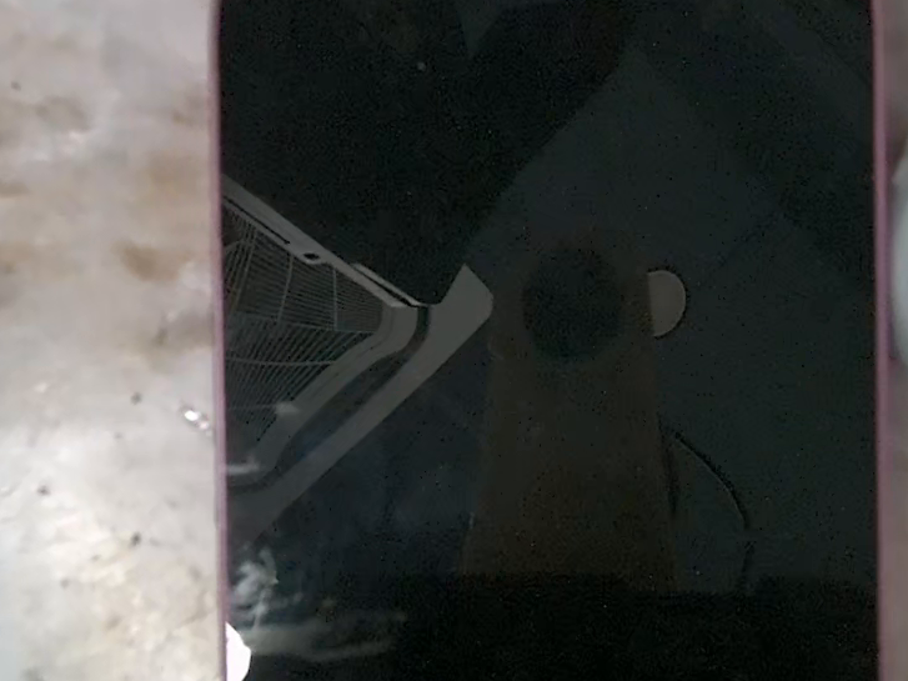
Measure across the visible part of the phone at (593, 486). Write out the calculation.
Physical size ~ 7.2 cm
Endpoints: (224, 490), (876, 484)
Apparent size = sqrt((876 - 224)**2 + (490 - 484)**2) = 652 px
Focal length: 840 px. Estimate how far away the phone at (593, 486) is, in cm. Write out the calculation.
Depth = focal length * physical size / apparent size = 840 * 7.2 / 652 = 9.3 cm
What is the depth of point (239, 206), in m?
0.092
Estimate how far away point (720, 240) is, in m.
0.093
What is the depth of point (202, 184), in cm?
9.8
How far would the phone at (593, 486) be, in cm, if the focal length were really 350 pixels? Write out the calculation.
Depth = focal length * physical size / apparent size = 350 * 7.2 / 652 = 3.9 cm
